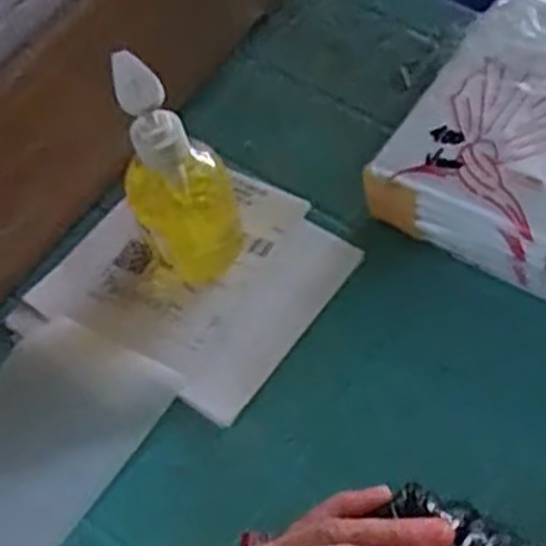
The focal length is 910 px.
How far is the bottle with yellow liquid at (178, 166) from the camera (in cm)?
55.4
